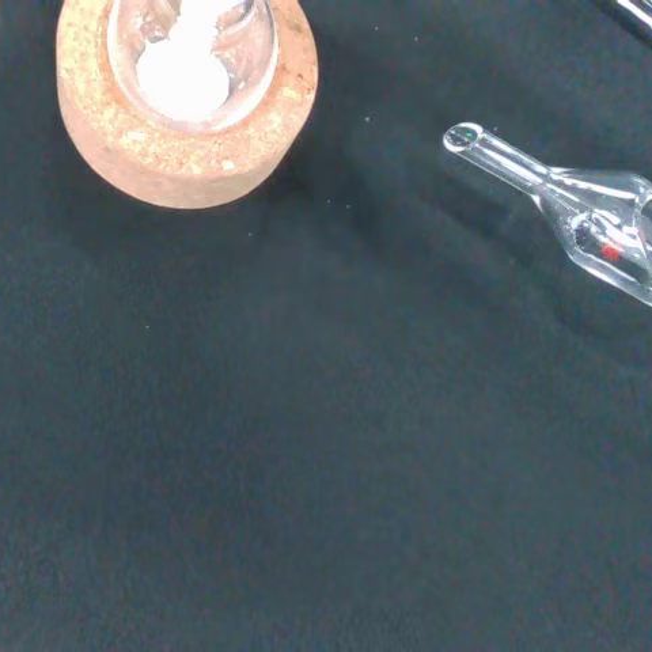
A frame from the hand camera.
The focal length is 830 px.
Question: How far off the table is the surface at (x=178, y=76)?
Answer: About 3.1 cm.

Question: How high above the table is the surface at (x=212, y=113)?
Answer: About 2.7 cm.

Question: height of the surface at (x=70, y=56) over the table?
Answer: About 2.5 cm.

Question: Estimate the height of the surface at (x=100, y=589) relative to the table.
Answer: About 0.0 cm.

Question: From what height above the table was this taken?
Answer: About 25.5 cm.

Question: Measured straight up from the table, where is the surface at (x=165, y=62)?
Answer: About 3.2 cm.

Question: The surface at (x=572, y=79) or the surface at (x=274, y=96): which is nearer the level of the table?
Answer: The surface at (x=572, y=79).

